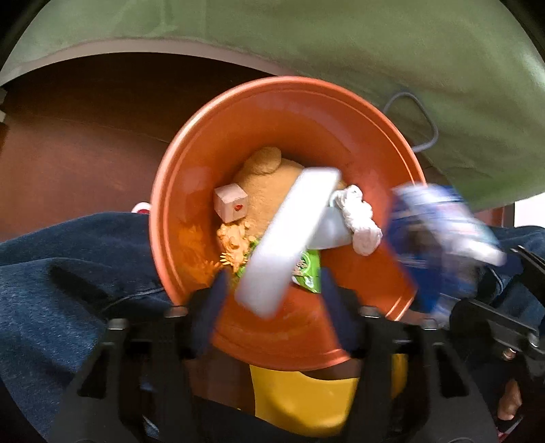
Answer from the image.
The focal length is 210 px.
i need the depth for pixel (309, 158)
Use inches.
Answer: Approx. 11 inches.
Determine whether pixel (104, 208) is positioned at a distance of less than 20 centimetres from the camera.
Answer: No.
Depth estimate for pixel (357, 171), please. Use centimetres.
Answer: Approx. 24 centimetres.
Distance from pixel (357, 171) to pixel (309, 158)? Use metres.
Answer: Approx. 0.07 metres.
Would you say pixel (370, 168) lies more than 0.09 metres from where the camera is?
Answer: Yes.
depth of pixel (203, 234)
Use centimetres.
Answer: Approx. 24 centimetres.
